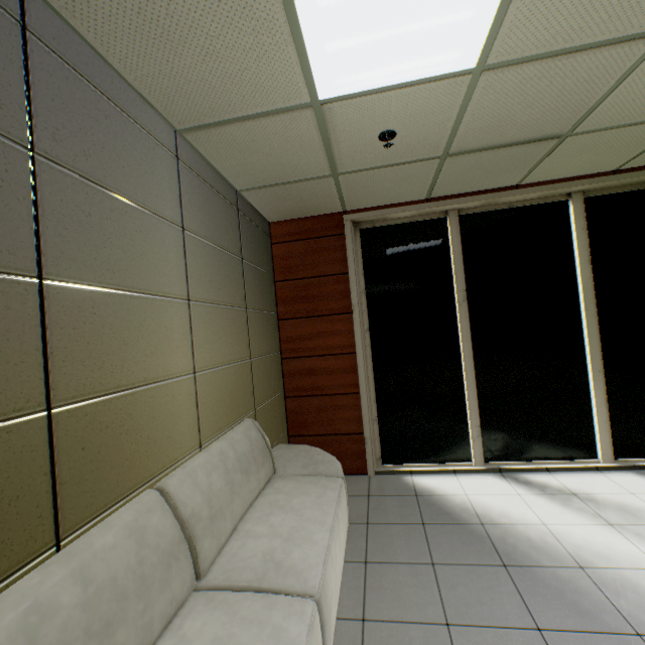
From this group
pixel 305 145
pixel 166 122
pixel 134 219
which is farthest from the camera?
pixel 305 145

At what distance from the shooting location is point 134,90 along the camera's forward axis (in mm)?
1873

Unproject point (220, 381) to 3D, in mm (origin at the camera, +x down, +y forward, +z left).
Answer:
(466, 2547, 808)

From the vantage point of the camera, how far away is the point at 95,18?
1438 mm

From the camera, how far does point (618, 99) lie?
7.68 feet

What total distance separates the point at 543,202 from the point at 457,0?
122 inches

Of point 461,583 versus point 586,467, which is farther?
point 586,467

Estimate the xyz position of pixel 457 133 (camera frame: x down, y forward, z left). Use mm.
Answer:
(-1514, 2584, -1078)

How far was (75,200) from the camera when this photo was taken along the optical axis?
4.66 feet

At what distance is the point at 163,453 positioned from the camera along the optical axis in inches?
72.0

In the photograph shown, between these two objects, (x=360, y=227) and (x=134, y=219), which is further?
(x=360, y=227)

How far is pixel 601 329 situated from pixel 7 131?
5140 mm

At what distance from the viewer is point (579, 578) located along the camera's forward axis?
216cm

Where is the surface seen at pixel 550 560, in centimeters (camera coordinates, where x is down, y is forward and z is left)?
(173, 234, -166)

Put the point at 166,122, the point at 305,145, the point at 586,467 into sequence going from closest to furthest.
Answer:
the point at 166,122 → the point at 305,145 → the point at 586,467

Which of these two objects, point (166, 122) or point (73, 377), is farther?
point (166, 122)

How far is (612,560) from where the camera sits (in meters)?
2.29

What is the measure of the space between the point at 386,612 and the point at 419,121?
11.0 ft

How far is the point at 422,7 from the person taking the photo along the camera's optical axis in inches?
60.1

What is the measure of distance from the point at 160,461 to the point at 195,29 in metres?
2.20

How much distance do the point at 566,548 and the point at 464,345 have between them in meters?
2.07

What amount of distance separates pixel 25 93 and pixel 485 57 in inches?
89.8

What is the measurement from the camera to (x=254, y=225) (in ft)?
12.0
